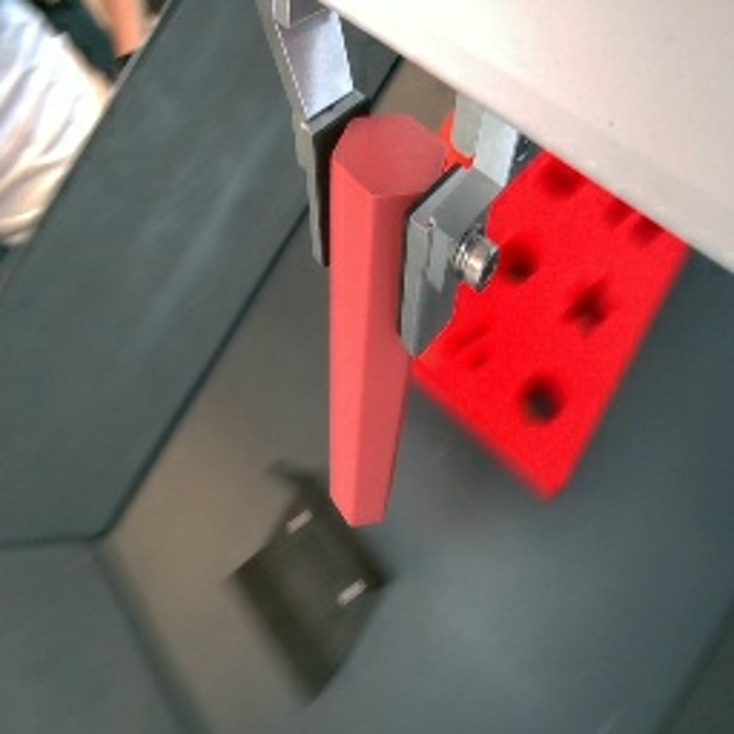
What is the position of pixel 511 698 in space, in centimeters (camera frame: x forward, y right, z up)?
(37.3, 12.9, -20.9)

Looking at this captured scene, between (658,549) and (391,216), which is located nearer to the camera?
(391,216)

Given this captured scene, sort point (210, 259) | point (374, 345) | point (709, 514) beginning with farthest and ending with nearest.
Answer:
point (210, 259) → point (709, 514) → point (374, 345)

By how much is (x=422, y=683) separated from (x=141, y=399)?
0.39 meters

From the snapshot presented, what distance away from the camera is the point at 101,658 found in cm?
46.9

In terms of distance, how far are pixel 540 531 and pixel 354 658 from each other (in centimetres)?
19.3

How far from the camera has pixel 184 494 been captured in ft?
1.71

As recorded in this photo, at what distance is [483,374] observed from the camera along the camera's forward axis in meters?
0.39

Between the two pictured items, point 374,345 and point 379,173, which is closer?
point 379,173

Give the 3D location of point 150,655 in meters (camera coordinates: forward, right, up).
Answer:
(0.481, -0.226, -0.235)

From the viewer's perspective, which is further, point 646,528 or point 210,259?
point 210,259

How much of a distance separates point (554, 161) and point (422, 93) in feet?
0.61

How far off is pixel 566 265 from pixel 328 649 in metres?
0.34

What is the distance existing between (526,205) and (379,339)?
0.31 m

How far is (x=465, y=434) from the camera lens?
0.43 meters

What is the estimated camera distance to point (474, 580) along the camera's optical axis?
0.40m

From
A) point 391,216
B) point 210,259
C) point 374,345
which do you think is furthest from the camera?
point 210,259

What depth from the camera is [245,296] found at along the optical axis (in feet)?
1.76

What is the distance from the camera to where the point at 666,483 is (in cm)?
36.7

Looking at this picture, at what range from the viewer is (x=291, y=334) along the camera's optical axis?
1.692ft

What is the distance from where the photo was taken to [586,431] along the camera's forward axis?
0.35 metres

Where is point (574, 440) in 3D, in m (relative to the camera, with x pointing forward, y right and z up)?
(0.351, 0.170, -0.043)

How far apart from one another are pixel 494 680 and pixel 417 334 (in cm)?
33.5
